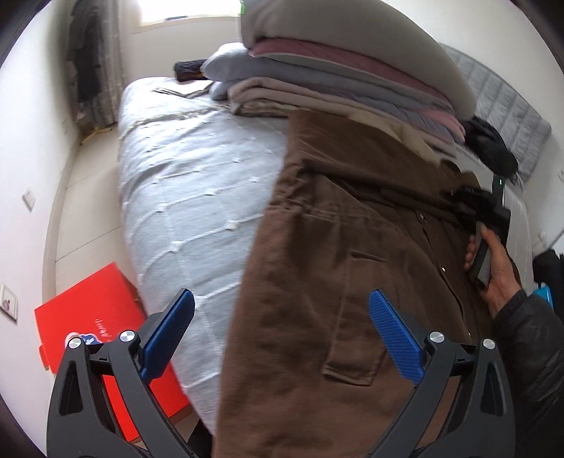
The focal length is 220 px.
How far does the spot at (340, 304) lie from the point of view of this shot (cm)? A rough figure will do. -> 21 cm
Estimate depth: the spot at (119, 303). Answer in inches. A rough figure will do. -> 12 in
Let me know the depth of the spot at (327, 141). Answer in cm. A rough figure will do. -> 39 cm
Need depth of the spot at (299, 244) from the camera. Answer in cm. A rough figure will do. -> 24 cm
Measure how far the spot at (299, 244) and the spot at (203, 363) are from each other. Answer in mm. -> 163 mm
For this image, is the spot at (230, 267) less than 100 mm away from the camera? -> no
